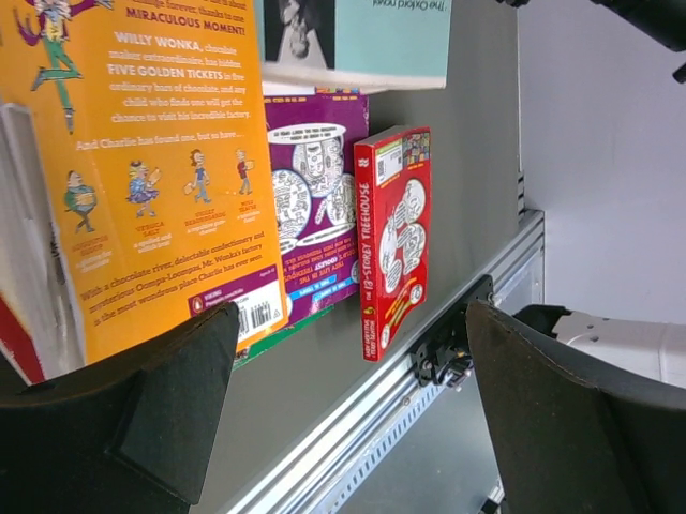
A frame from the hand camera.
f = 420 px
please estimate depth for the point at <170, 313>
Roughly 199 mm
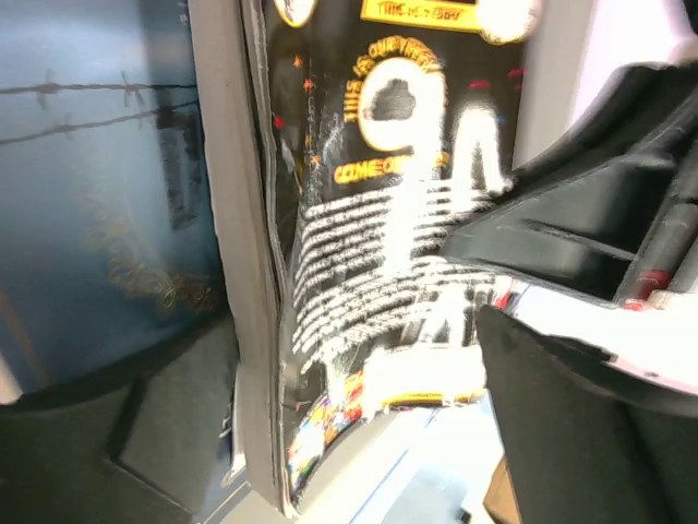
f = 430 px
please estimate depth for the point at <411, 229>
Roughly 172 mm
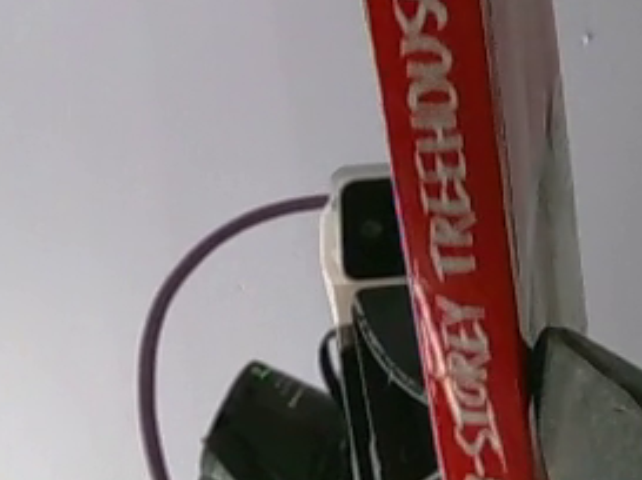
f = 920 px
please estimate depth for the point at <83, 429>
Roughly 873 mm
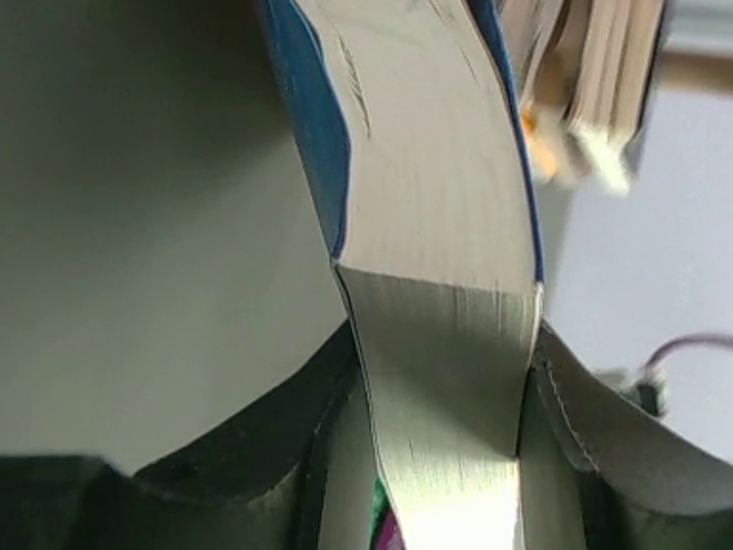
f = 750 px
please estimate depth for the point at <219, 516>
Roughly 45 mm
